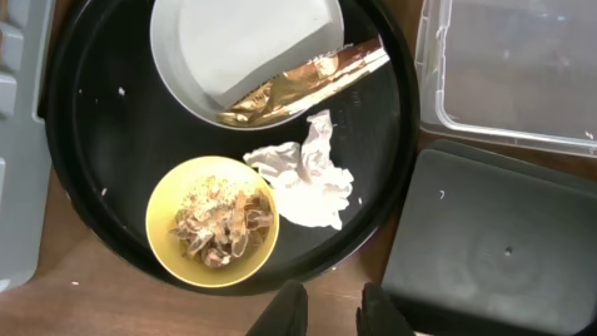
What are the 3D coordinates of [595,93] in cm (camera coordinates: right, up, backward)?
(31.8, 7.9, -40.6)

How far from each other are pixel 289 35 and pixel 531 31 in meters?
0.255

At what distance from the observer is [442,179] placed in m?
0.415

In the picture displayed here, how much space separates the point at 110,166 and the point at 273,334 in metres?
0.402

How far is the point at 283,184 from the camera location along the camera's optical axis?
1.209 ft

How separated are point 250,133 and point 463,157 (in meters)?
0.222

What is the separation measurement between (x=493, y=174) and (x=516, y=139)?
4.3 cm

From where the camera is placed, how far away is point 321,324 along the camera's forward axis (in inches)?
16.86

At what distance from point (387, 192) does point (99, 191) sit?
0.959 ft

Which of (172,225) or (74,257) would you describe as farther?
(74,257)

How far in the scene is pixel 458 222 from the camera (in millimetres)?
417

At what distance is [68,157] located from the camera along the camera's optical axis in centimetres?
41.8

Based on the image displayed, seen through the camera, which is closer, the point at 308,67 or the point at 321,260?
the point at 308,67

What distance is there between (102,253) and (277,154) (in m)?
0.212

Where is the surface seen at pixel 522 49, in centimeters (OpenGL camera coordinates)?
(23.7, 12.5, -40.7)

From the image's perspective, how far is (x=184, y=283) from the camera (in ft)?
1.349

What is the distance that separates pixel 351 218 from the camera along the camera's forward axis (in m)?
0.418

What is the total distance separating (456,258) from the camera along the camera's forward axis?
41.8cm

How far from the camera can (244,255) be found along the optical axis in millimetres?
394

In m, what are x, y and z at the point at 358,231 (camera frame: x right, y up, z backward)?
(0.062, -0.064, -0.411)

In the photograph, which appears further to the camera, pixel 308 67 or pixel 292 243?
pixel 292 243
